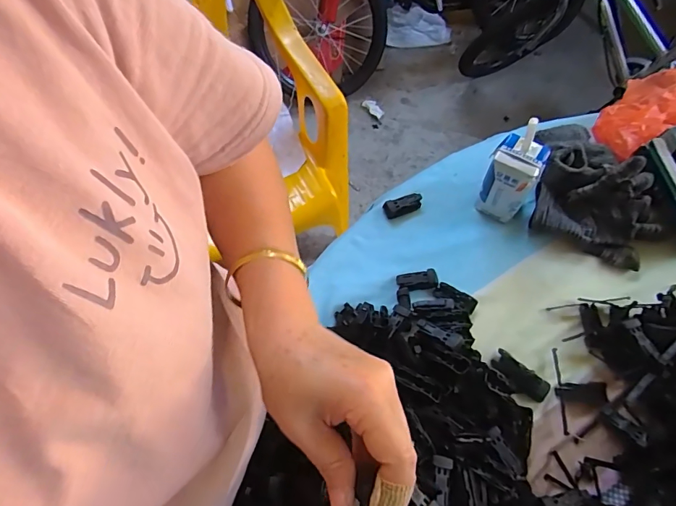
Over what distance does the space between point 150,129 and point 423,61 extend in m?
1.885

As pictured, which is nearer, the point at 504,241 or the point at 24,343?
the point at 24,343

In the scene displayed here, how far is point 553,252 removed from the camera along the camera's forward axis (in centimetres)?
52.2

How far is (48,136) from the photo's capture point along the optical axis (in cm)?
15.5

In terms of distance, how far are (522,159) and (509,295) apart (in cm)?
15.1

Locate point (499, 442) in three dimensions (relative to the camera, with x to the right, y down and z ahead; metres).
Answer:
(0.154, 0.181, 0.414)

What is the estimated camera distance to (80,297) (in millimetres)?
160

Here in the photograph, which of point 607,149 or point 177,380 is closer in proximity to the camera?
point 177,380

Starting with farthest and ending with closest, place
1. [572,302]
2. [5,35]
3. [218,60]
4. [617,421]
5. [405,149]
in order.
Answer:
1. [405,149]
2. [572,302]
3. [617,421]
4. [218,60]
5. [5,35]

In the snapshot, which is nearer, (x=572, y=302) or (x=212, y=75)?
(x=212, y=75)

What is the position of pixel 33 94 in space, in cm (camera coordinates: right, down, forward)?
(-10.6, -5.5, 15.2)

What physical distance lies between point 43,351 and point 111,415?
0.037 meters

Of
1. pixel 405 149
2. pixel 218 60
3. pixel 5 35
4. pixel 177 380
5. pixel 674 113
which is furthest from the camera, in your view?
pixel 405 149

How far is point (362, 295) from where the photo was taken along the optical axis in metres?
0.510

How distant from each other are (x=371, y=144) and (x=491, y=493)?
4.747 feet

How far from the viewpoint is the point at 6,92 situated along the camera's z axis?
0.471 feet

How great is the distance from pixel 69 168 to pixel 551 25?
5.704 ft

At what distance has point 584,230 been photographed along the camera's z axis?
0.500 m

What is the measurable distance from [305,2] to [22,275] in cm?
169.9

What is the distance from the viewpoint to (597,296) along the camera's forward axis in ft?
1.619

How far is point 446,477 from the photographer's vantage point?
0.370 m

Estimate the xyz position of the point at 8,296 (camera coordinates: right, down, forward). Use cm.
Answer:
(-11.3, 1.5, 14.9)

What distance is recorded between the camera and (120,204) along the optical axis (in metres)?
0.178
